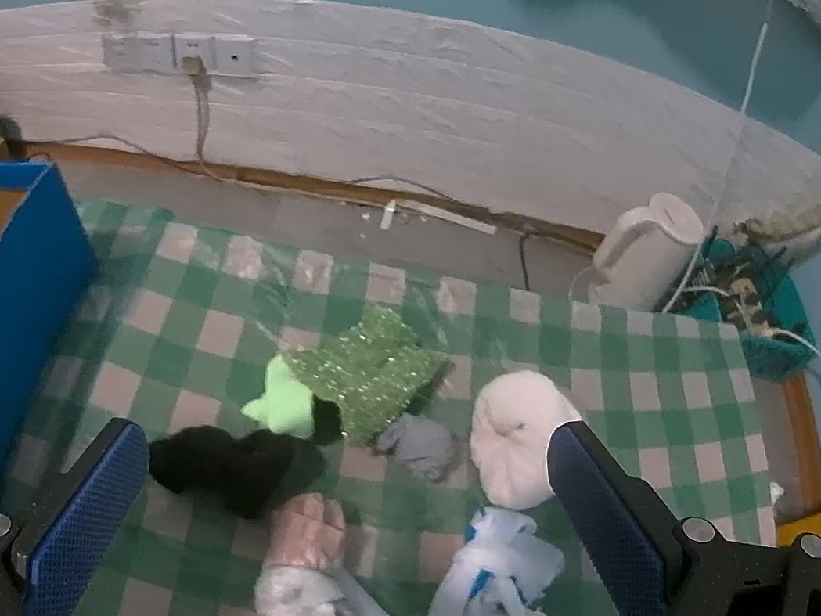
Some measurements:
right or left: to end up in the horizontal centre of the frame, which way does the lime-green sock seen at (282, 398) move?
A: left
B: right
B: right

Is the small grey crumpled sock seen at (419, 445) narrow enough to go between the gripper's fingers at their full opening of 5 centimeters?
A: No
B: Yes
B: Yes

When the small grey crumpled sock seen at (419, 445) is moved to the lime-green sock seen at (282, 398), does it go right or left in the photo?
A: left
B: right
A: left

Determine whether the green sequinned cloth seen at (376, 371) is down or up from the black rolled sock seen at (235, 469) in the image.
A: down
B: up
B: up

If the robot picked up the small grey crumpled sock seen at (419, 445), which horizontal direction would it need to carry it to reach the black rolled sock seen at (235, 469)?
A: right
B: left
B: left

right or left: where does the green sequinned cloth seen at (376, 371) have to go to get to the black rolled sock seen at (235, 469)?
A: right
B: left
B: left

